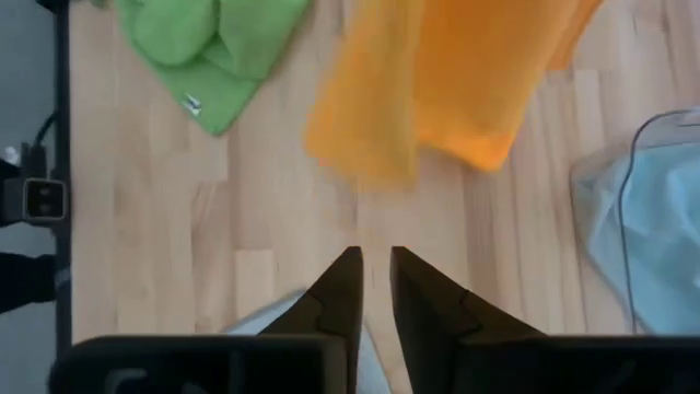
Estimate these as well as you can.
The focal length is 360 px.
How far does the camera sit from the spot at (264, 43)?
36.0 cm
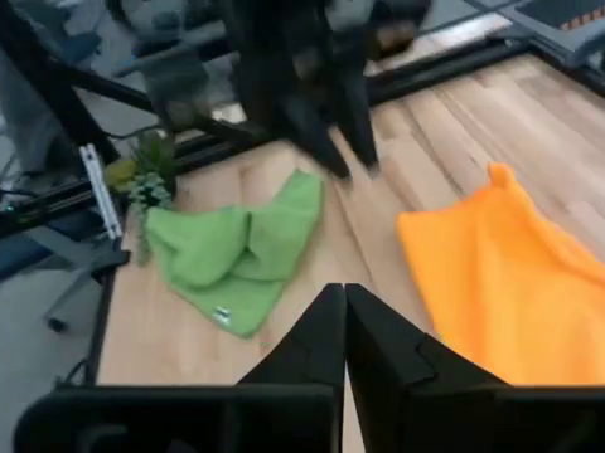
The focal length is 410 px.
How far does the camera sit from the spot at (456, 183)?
52.4 cm
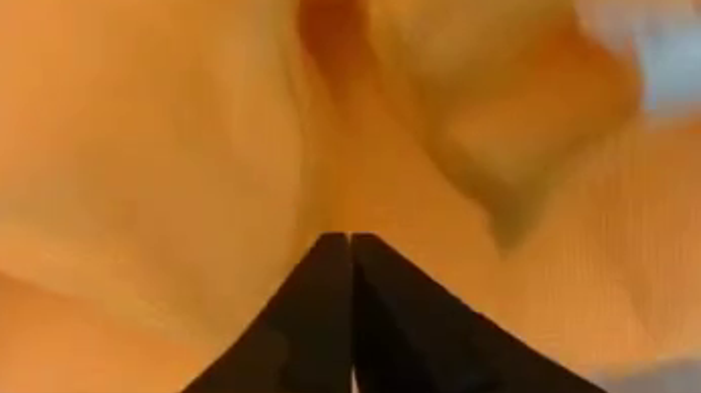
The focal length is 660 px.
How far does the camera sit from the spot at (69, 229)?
16.3 cm
